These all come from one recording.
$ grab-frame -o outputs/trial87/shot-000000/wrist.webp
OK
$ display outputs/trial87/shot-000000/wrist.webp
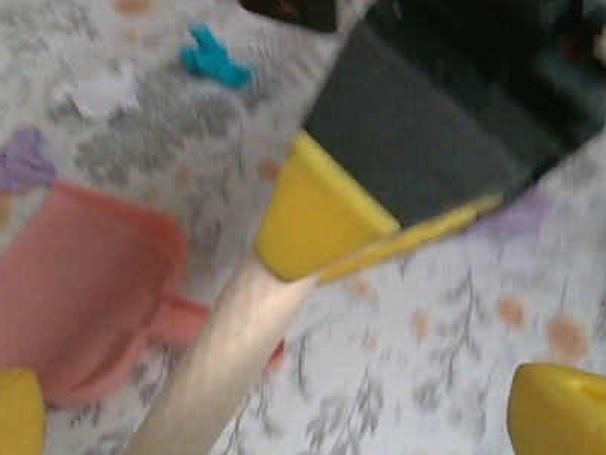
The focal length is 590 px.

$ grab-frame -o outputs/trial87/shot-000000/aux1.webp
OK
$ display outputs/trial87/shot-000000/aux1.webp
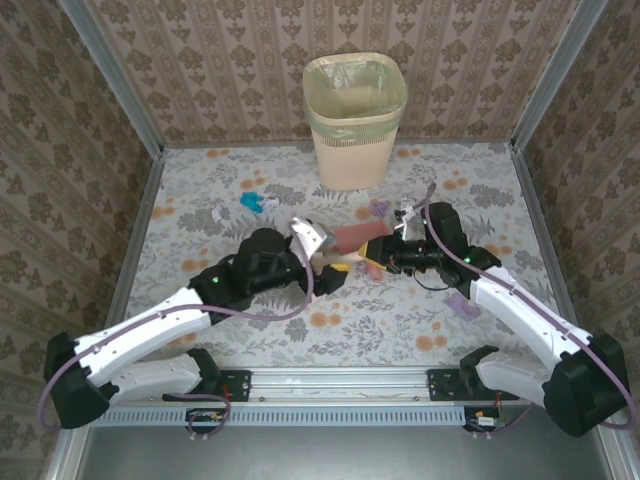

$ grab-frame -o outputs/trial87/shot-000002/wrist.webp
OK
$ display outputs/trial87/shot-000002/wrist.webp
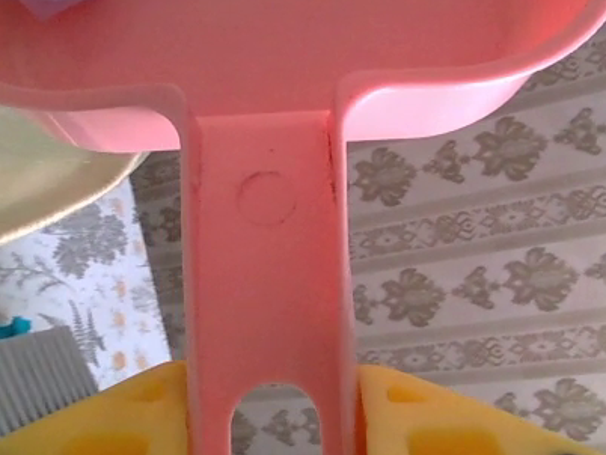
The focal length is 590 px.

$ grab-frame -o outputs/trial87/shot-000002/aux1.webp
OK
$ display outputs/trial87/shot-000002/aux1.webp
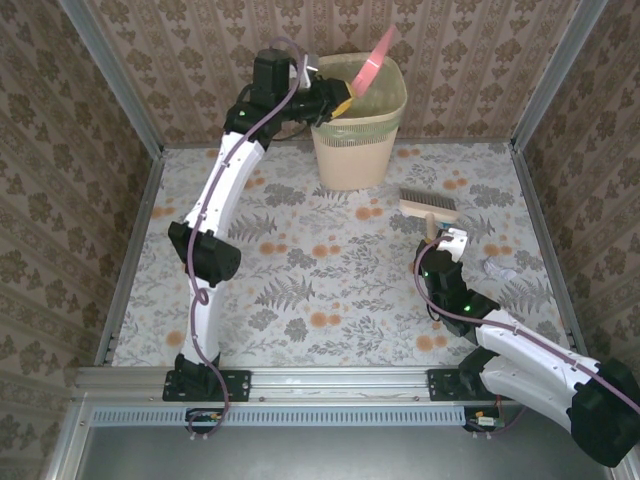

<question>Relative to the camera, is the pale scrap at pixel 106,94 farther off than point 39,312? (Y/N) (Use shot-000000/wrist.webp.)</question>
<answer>Y</answer>
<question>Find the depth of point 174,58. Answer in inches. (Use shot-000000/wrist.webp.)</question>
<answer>The distance from the camera to point 174,58 is 20.7 inches.</answer>
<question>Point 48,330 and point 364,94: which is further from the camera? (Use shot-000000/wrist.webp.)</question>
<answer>Of point 48,330 and point 364,94, the camera is farther from point 48,330.</answer>
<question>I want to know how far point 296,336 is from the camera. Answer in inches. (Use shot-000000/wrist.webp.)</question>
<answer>Looking through the camera, point 296,336 is about 15.0 inches away.</answer>
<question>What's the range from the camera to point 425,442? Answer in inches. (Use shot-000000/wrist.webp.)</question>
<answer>Measured from the camera, point 425,442 is 14.0 inches away.</answer>
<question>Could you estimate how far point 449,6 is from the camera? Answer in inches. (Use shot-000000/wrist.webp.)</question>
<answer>Along the camera's viewing axis, point 449,6 is 5.9 inches out.</answer>
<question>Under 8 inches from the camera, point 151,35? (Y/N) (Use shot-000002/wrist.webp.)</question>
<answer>Y</answer>
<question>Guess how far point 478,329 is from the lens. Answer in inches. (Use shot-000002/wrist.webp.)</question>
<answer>In camera coordinates, point 478,329 has a depth of 26.3 inches.</answer>
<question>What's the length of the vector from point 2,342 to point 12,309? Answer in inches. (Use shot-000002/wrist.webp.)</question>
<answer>Taking depth into account, point 2,342 and point 12,309 are 5.4 inches apart.</answer>
